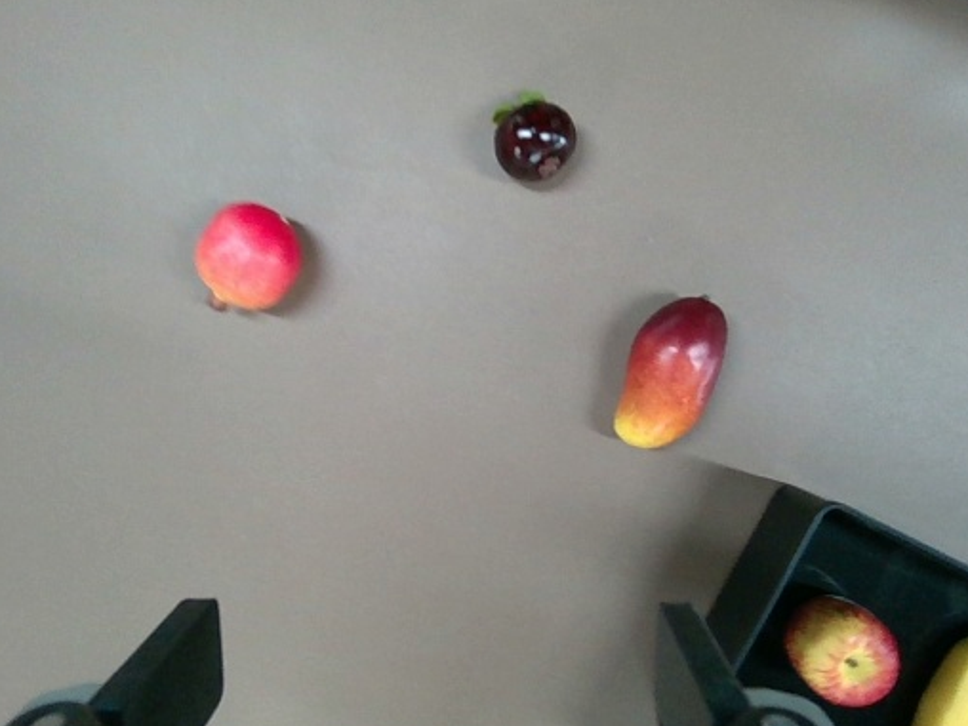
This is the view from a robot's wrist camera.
left or right of the jaws: the long red-yellow fruit at column 675, row 363

right

Can you tell me the distance from the gripper's fingers to the dark red round fruit at column 536, row 136? (in cm)

about 44 centimeters

From this vantage point, how far off is the long red-yellow fruit at column 675, row 363? (in cm)

about 54 centimeters

Measure how far the long red-yellow fruit at column 675, row 363 sits above or below the gripper's centerline in the wrist view. (in cm)

up 3 centimeters

